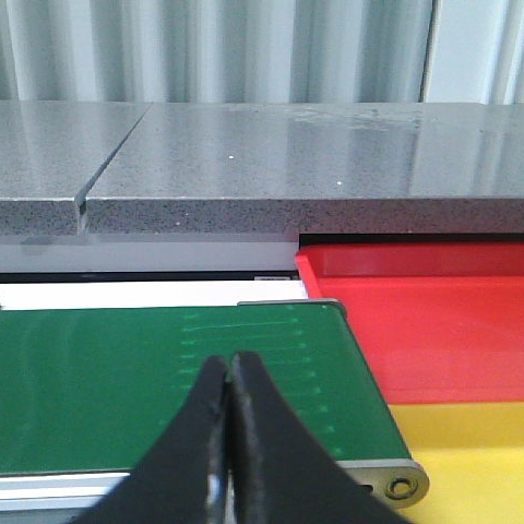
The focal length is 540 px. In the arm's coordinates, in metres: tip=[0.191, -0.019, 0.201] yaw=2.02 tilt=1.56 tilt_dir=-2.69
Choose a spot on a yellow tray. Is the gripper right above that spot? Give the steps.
Yellow tray: at (501, 461)
Where the gripper would land: below the picture
Gap right in the picture ≈ 0.167 m
Gap up in the picture ≈ 0.175 m
Picture right, in the arm's axes = (cos(yaw), sin(yaw)) = (cos(2.02), sin(2.02)) = (-0.434, 0.901)
Picture up, in the arm's axes = (-sin(yaw), cos(yaw)) = (-0.901, -0.434)
Move = gap right * picture right + gap up * picture up = 0.167 * (-0.434, 0.901) + 0.175 * (-0.901, -0.434) = (-0.230, 0.075) m
New position = tip + move = (0.191, -0.019) + (-0.230, 0.075) = (-0.039, 0.056) m
Distance to move = sqrt((-0.230)^2 + 0.075^2) = 0.242 m
Lined up (within 0.02 m)? 0.242 >= 0.02, so no
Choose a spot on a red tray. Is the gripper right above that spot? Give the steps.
Red tray: at (455, 322)
Where the gripper would land: below the picture
Gap right in the picture ≈ 0.199 m
Gap up in the picture ≈ 0.338 m
Picture right, in the arm's axes = (cos(yaw), sin(yaw)) = (cos(2.02), sin(2.02)) = (-0.434, 0.901)
Picture up, in the arm's axes = (-sin(yaw), cos(yaw)) = (-0.901, -0.434)
Move = gap right * picture right + gap up * picture up = 0.199 * (-0.434, 0.901) + 0.338 * (-0.901, -0.434) = (-0.391, 0.033) m
New position = tip + move = (0.191, -0.019) + (-0.391, 0.033) = (-0.200, 0.014) m
Distance to move = sqrt((-0.391)^2 + 0.033^2) = 0.392 m
Lined up (within 0.02 m)? 0.392 >= 0.02, so no
